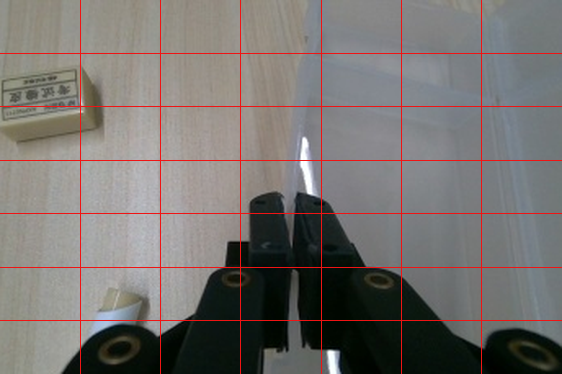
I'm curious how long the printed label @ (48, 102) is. roughly 28 millimetres
